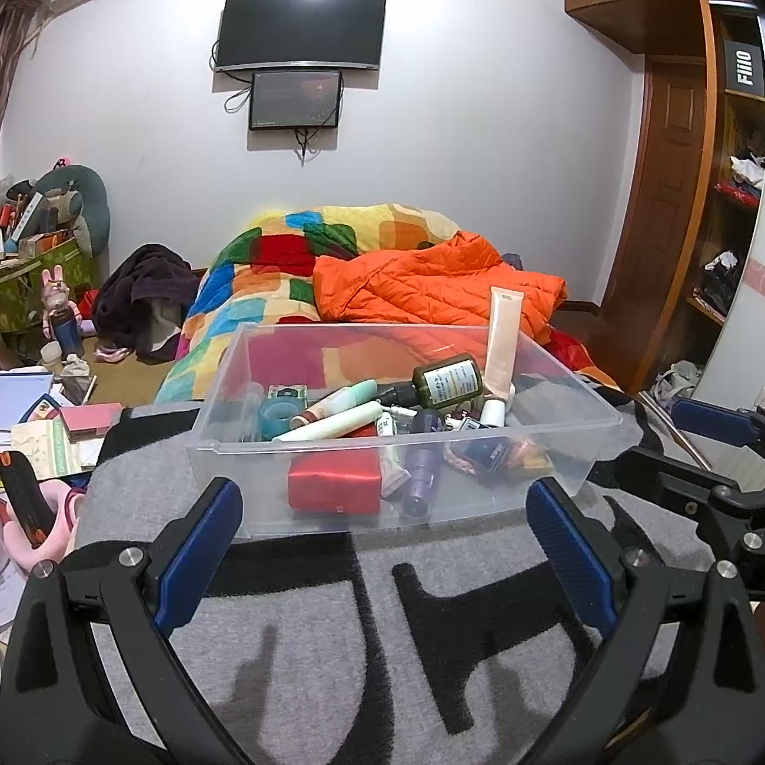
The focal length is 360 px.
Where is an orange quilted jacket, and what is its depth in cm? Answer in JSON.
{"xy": [432, 283], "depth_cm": 64.8}
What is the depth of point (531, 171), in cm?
168.3
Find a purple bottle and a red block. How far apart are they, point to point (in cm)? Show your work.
Purple bottle: at (425, 471), depth ~ 18.2 cm
Red block: at (333, 484), depth ~ 17.4 cm
Offset across the image ~ 4.6 cm
Depth offset = 18.2 - 17.4 = 0.8 cm
Straight-line distance = sqrt(offset across the image**2 + depth offset**2) = sqrt(4.6**2 + 0.8**2) = 4.7 cm
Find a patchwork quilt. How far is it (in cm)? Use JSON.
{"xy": [279, 253], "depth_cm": 79.8}
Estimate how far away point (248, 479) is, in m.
0.161
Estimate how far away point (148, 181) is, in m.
1.250
